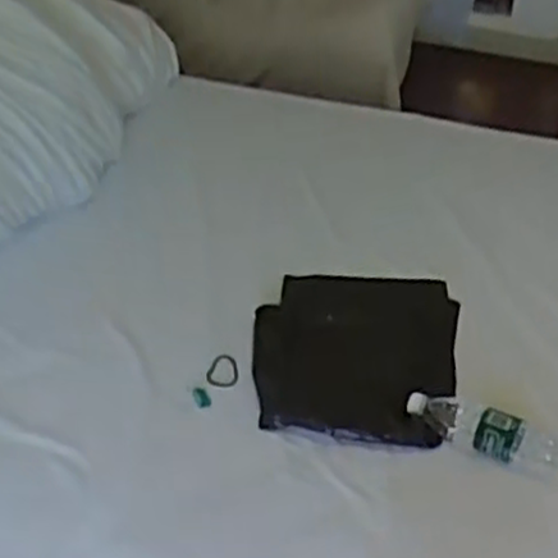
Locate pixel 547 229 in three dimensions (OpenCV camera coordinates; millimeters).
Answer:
(462, -84, 1636)

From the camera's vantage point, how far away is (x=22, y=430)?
4.257 feet

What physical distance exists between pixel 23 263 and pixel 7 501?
1.292 ft

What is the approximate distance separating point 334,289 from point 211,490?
38.7 centimetres

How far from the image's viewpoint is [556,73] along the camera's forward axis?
8.147 feet

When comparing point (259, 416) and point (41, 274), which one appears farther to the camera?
point (41, 274)

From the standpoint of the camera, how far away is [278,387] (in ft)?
4.454

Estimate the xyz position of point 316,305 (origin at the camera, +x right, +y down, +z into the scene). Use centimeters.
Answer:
(5.9, 4.2, 147.5)

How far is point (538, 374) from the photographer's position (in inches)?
64.47

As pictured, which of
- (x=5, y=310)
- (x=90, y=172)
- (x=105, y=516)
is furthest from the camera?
(x=90, y=172)

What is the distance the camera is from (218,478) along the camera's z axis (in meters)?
1.285

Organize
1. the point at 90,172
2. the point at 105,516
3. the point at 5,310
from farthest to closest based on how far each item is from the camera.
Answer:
the point at 90,172 → the point at 5,310 → the point at 105,516

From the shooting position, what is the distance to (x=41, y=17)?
1.653m

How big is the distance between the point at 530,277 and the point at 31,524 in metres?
0.895

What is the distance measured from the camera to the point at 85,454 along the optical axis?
129.8 cm

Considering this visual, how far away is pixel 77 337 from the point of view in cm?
143.1

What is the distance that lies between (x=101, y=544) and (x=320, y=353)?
0.417 meters

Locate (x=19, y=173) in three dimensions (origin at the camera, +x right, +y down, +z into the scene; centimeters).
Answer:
(-38.6, -15.4, 150.9)

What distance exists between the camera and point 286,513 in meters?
1.266

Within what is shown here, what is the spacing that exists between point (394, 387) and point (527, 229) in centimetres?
38.1

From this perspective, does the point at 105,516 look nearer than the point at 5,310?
Yes

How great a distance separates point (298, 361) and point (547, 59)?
1.366 m
